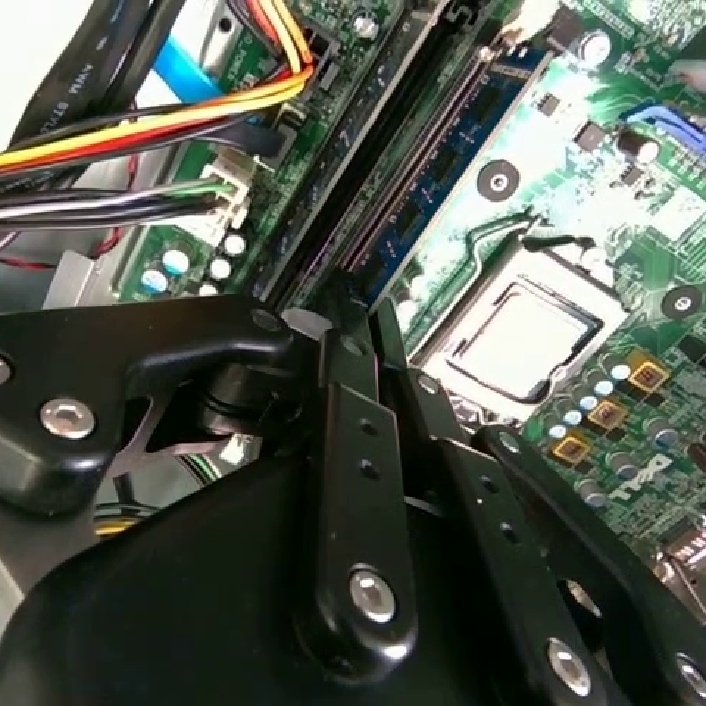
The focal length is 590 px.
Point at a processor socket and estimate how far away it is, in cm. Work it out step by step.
Pixel: (533, 319)
Edge pixels: (466, 398), (576, 268)
Size in the image = √((576 - 466)² + (398 - 268)²) = 170 px
Real size ≈ 5.4 cm
Distance from the camera = focal length × real size / size in the image = 590 × 5.4 / 170 = 18.7 cm
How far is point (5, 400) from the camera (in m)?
0.071
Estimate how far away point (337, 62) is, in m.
0.144
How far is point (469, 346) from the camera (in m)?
0.187
